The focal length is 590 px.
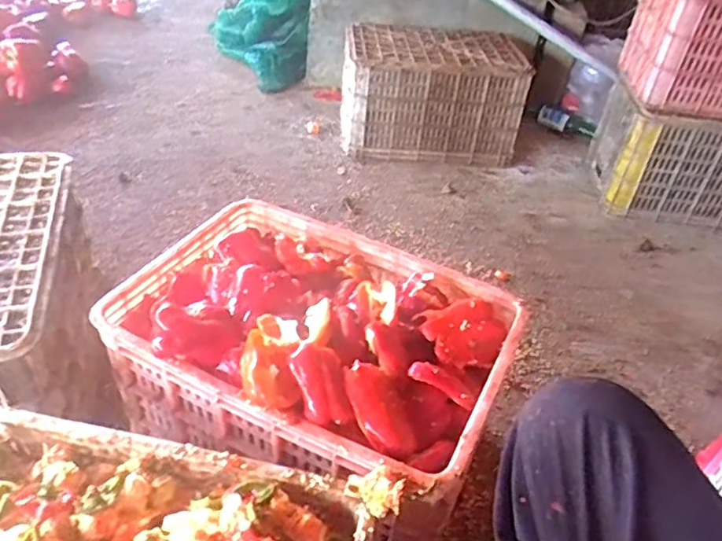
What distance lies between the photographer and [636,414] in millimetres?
468

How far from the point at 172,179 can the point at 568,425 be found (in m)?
1.31

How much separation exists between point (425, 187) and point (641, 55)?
0.61 meters

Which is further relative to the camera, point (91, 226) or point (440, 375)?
point (91, 226)

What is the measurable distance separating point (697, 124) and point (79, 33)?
209.4 centimetres

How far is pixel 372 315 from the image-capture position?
799 millimetres

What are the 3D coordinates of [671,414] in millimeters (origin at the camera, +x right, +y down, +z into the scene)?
(578, 267, 1090)

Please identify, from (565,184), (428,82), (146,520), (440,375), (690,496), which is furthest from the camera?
(565,184)

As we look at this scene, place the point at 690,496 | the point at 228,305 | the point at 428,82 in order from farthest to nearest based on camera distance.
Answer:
the point at 428,82
the point at 228,305
the point at 690,496

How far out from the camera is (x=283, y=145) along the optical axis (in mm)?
1713

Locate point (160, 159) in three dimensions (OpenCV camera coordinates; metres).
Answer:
(-0.555, -0.309, 1.622)

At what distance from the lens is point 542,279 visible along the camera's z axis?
4.600 ft

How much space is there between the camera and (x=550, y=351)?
47.57 inches

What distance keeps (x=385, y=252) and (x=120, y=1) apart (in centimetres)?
205.0

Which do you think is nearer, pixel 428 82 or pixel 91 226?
pixel 91 226

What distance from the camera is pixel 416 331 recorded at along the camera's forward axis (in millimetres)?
784

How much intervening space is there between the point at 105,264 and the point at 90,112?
749 mm

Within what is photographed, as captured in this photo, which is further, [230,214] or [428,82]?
[428,82]

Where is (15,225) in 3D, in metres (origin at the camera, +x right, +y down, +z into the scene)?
(-0.531, -0.070, 0.900)

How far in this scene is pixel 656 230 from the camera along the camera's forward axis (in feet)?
5.41

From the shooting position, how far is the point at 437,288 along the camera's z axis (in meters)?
0.88

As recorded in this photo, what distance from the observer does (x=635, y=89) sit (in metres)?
1.51

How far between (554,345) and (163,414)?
0.79 metres
